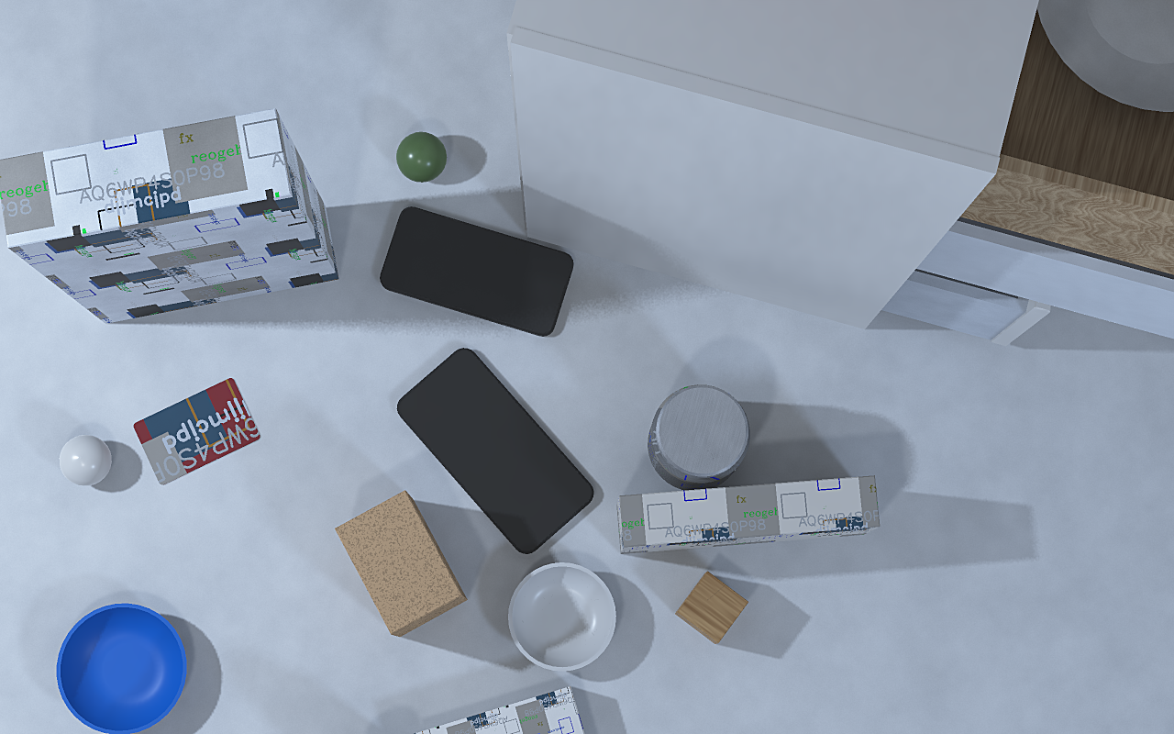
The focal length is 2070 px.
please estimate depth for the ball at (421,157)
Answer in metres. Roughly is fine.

The distance from the camera to the ball at (421,157) is 1.6m.

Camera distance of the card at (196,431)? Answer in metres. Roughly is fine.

The z-distance from the camera to the card at (196,431) is 1.6m.

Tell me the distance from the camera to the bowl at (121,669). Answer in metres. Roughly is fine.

The distance between the lens and the bowl at (121,669) is 1.6m.

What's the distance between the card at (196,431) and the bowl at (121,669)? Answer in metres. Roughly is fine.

The vector from the card at (196,431) to the bowl at (121,669) has a length of 0.2m.

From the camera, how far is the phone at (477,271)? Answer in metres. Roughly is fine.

The distance from the camera to the phone at (477,271) comes out to 1.6m.

